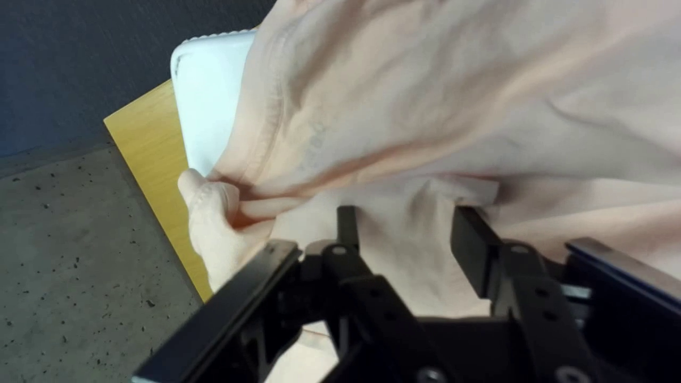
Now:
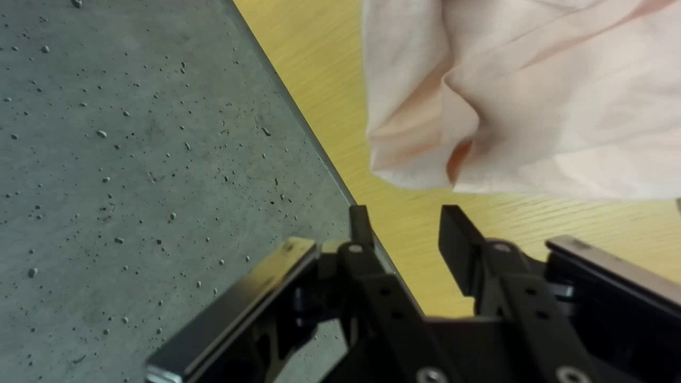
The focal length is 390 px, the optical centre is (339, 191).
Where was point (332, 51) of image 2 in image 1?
hidden
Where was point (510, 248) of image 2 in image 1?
on the gripper
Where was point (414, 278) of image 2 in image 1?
out of view
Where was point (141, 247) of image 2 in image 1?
out of view
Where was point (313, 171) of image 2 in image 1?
hidden
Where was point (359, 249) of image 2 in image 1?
on the gripper
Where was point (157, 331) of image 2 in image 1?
out of view
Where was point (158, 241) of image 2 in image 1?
out of view
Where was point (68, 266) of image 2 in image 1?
out of view
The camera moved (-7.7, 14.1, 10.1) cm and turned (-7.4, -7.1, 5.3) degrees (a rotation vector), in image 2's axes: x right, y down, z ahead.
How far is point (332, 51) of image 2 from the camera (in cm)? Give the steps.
Same point in image 1: hidden, so can't triangulate
Estimated depth: about 37.0 cm
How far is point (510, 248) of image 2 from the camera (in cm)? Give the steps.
Same point in image 1: it moves with the camera, so can't triangulate
Estimated depth: about 12.8 cm
